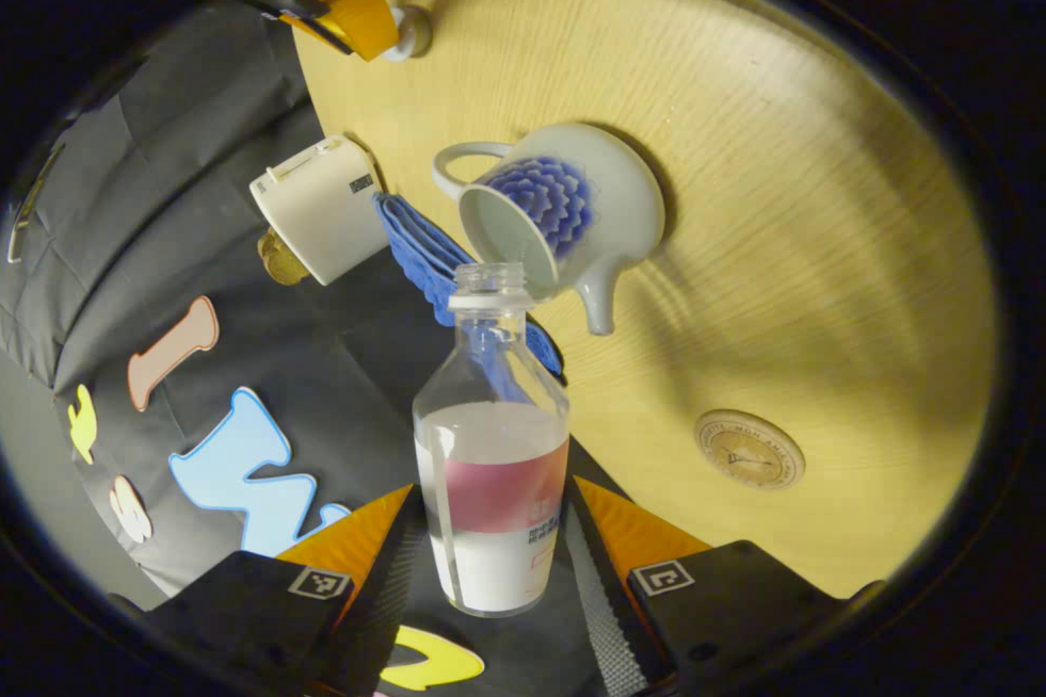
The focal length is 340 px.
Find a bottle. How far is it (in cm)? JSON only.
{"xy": [489, 406], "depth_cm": 10.4}
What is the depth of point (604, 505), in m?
0.107
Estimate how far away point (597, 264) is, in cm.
12.4
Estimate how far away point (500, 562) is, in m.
0.104
